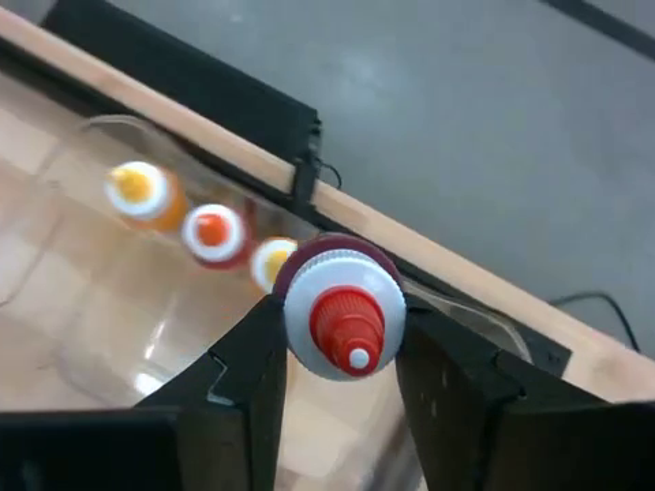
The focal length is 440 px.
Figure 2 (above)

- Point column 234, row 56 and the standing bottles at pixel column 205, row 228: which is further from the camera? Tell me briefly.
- I'd go with point column 234, row 56.
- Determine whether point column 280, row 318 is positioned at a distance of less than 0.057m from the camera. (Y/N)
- N
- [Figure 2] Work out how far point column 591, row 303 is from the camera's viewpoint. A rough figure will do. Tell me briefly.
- It's about 1.2m away.
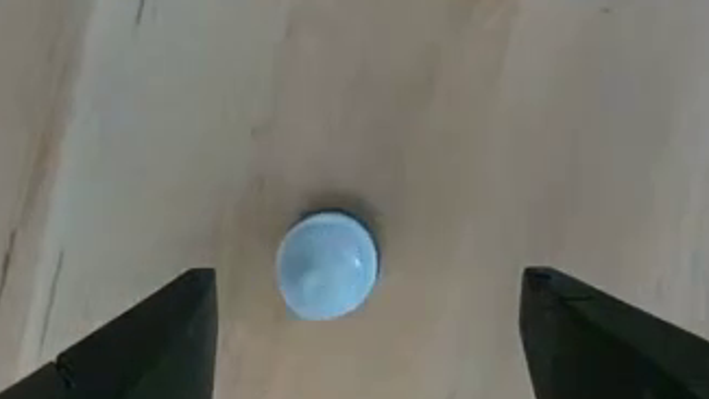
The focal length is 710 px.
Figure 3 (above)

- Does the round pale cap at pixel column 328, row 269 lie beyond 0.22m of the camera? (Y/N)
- N
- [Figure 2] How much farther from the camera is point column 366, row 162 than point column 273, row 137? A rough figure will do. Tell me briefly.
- Around 0.5m deeper.
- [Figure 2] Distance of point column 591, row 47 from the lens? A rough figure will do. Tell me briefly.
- 1.4m from the camera.
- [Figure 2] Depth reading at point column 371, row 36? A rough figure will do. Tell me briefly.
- The camera is 1.3m from point column 371, row 36.
